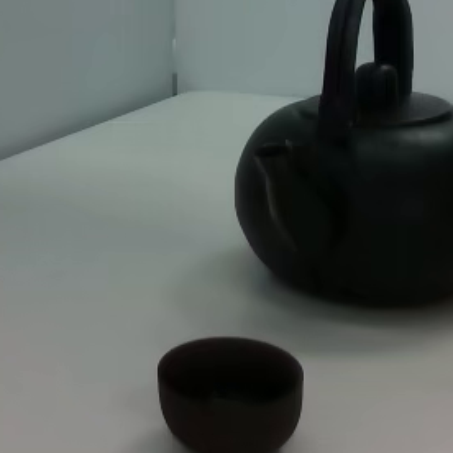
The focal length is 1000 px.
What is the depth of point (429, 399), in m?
0.391
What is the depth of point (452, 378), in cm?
40.7
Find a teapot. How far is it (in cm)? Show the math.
Location: (379, 192)
Opposite edges: (245, 234), (450, 104)
Span in pixels = sqrt((450 - 245)**2 + (234 - 104)**2) = 243 px
Actual span ~ 11.7 cm
Depth = focal length * actual span / span in pixels = 1000 * 11.7 / 243 = 48.1 cm
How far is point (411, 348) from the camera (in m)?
0.433
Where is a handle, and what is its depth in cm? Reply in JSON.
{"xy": [394, 43], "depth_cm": 51.3}
